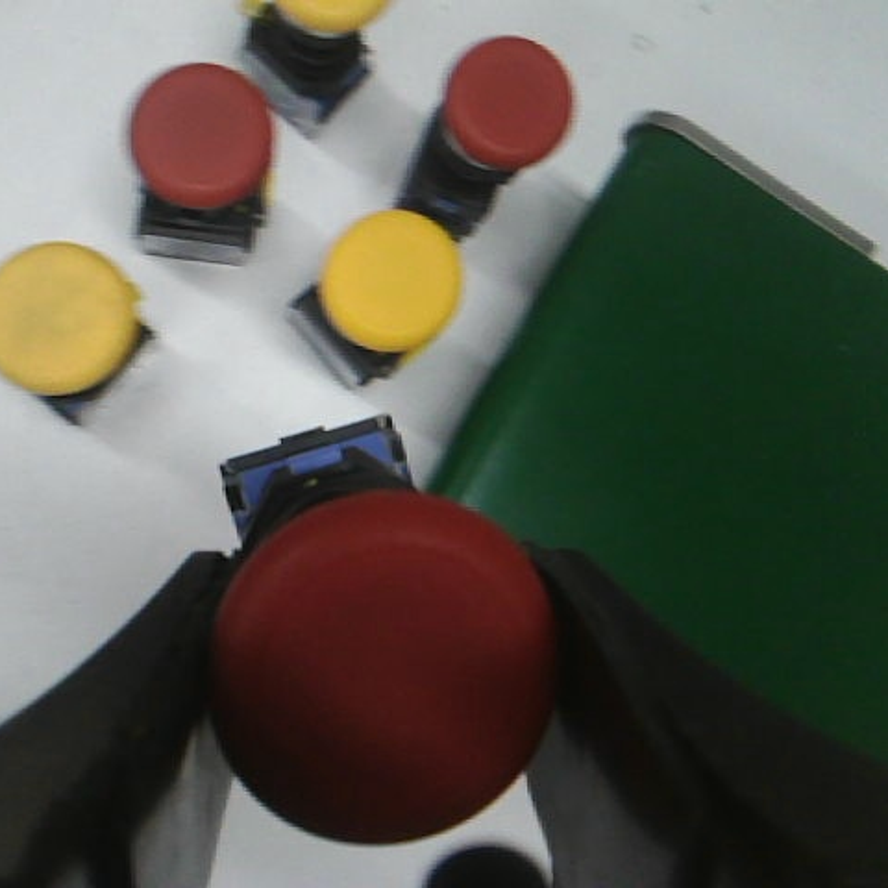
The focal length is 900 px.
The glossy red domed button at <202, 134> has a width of 1.4 inches.
